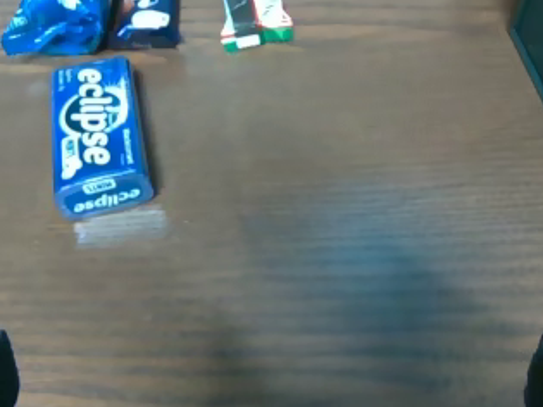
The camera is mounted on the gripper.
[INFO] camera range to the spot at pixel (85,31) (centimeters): 29.2
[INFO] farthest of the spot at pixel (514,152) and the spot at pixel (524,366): spot at pixel (514,152)
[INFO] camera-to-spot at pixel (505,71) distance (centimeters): 28.6
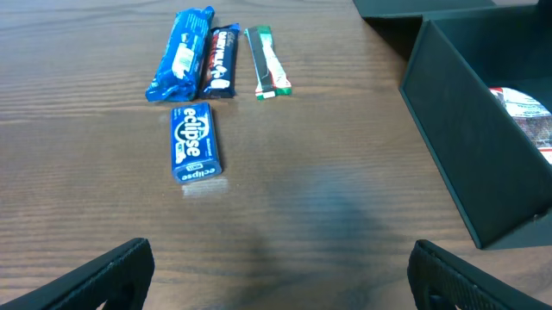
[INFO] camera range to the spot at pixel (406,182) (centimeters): 23.7
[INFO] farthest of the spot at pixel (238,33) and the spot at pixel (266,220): spot at pixel (238,33)
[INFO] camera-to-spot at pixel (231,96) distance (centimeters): 30.8
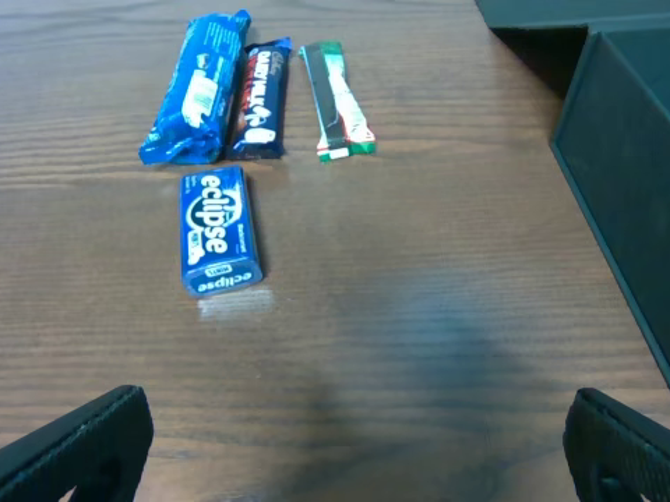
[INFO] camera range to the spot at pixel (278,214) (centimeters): 28.3
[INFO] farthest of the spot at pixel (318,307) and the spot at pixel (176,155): spot at pixel (176,155)
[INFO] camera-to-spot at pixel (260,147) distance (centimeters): 30.3
